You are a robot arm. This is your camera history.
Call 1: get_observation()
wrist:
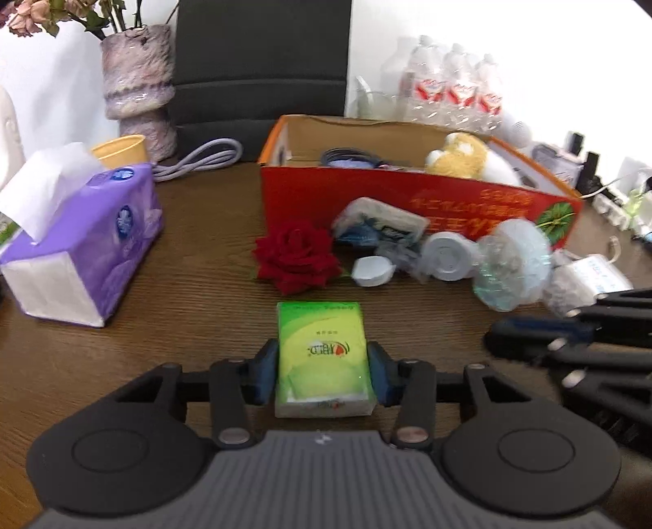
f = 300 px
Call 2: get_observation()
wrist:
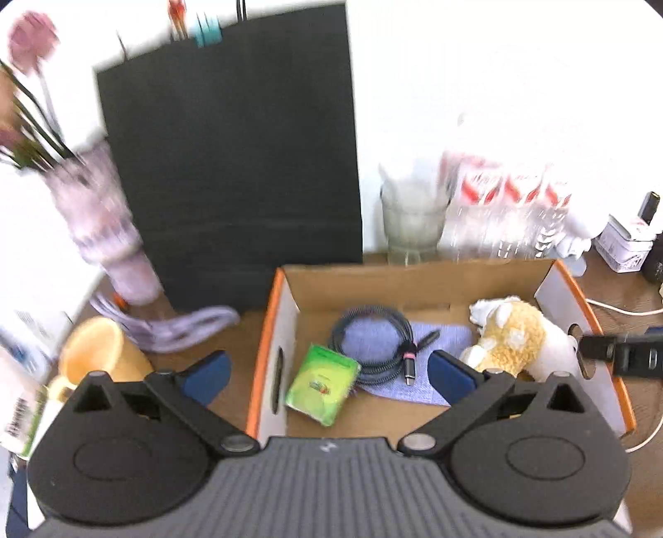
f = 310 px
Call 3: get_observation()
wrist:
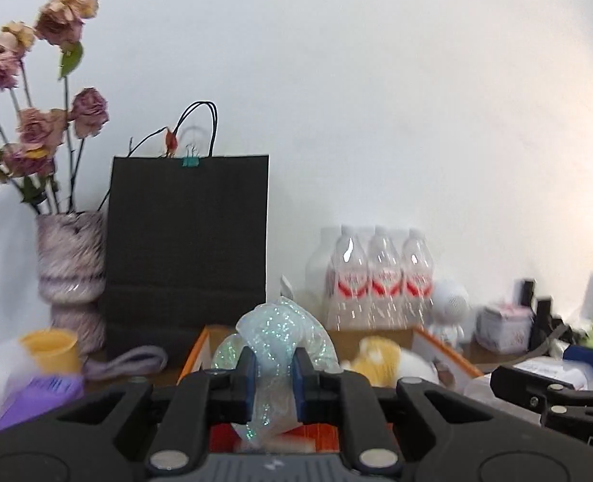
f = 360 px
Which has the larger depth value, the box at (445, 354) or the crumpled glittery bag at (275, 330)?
The box.
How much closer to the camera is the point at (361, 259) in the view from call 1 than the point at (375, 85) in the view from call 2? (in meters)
0.070 meters.
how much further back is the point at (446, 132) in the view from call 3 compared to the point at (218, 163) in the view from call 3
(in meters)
0.135 meters.
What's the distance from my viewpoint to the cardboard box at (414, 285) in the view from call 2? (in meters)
0.332 meters.
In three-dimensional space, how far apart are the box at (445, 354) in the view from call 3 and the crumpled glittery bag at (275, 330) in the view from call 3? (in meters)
0.375 meters.
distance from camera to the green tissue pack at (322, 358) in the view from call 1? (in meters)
0.139 meters.
